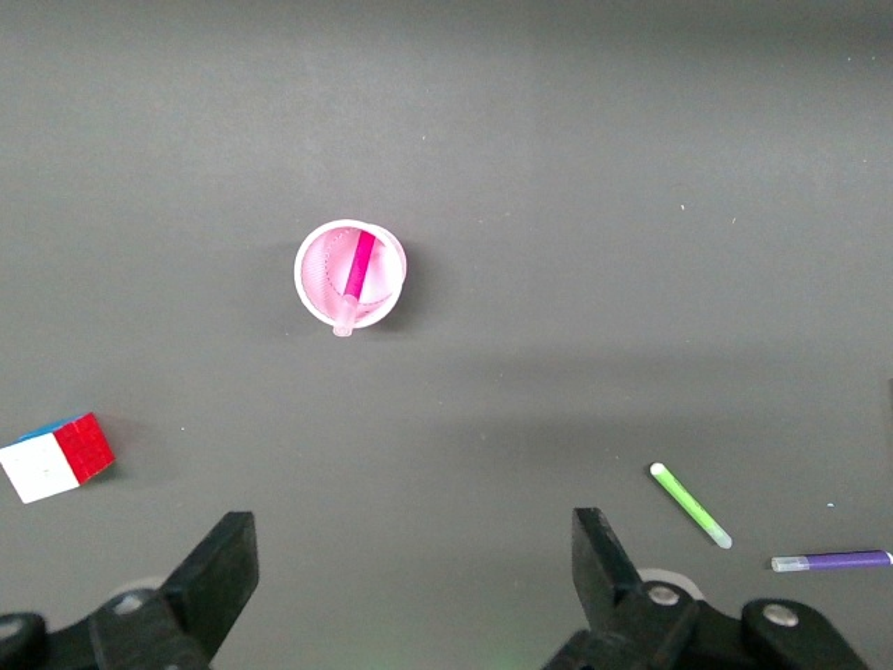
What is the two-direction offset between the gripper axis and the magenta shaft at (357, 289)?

left by 7.1 centimeters and up by 8.0 centimeters

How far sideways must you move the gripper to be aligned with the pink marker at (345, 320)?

left by 7.8 centimeters

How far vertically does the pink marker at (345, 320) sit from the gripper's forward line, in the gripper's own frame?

up by 5.4 centimeters

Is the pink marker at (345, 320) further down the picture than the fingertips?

no

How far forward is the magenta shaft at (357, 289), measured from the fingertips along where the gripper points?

31.4 centimeters

